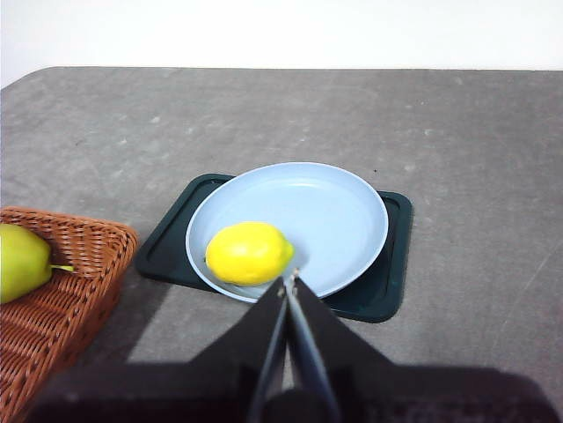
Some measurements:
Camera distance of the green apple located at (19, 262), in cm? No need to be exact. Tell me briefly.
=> Its depth is about 36cm.
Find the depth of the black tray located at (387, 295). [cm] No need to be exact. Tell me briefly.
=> Maybe 34cm.
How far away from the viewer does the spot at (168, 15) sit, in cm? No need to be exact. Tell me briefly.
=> Estimated at 76cm.
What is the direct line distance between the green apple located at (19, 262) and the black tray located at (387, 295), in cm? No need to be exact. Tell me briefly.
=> The distance is about 33cm.
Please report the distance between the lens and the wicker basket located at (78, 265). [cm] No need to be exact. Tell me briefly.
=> I'd estimate 41cm.
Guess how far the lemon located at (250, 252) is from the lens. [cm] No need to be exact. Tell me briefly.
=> Somewhere near 34cm.
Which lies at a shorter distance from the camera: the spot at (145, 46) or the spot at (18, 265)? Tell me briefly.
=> Closer: the spot at (18, 265)
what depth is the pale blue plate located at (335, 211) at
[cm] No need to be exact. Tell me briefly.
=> 42cm from the camera.
